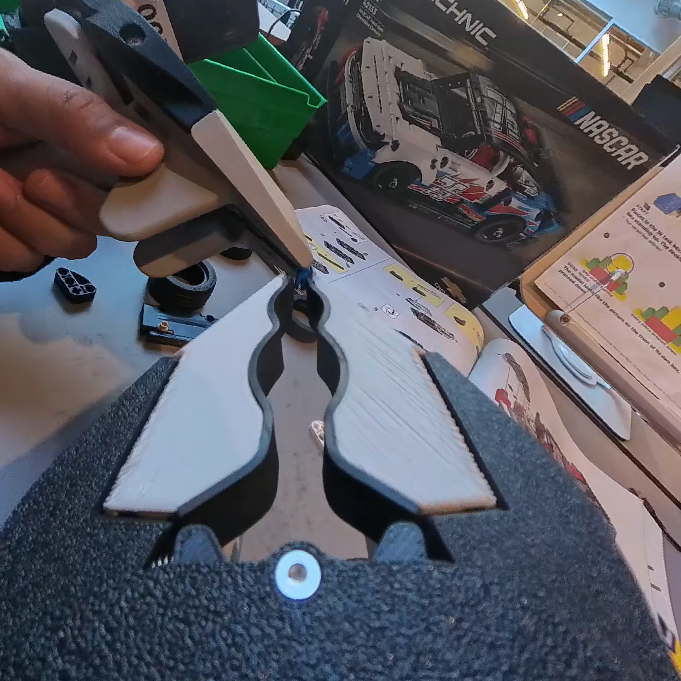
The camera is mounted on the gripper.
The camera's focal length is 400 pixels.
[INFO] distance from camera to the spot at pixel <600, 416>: 0.598 m
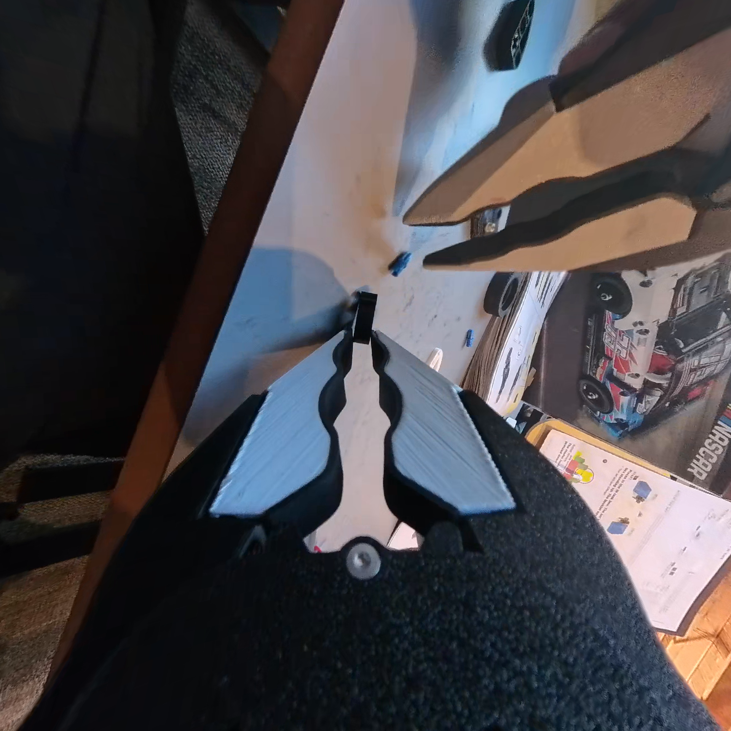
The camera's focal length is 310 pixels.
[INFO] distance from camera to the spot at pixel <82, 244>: 0.139 m
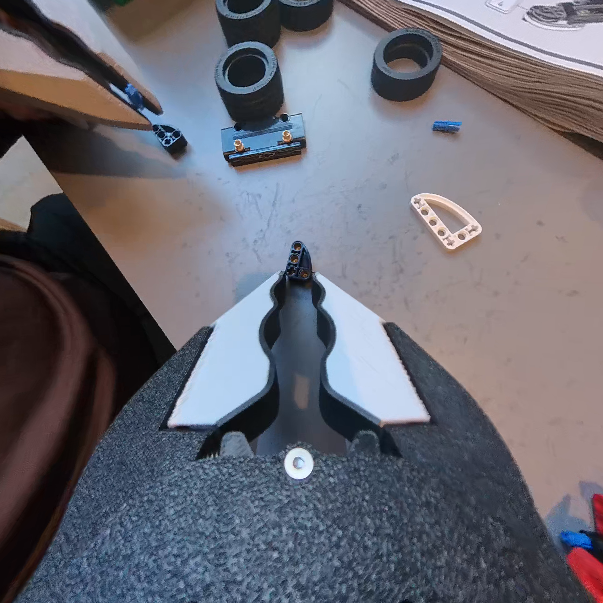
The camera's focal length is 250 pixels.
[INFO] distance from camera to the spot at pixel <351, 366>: 0.079 m
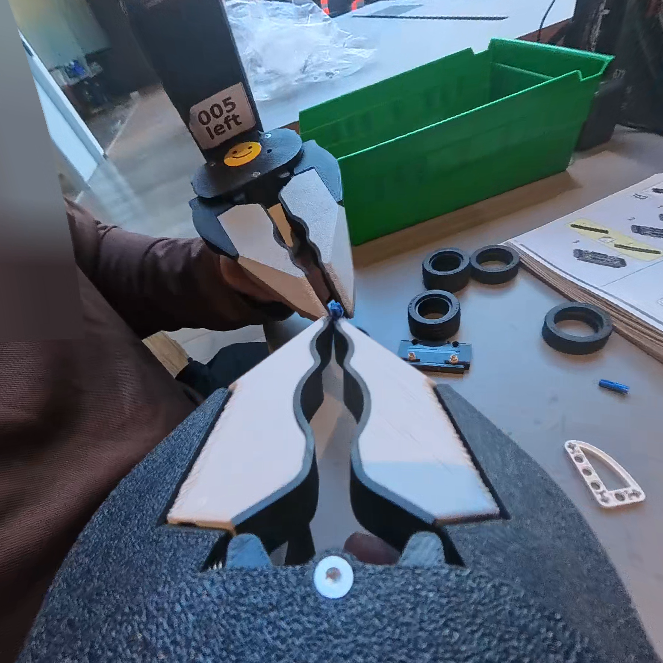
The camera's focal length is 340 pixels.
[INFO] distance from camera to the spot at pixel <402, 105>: 0.507 m
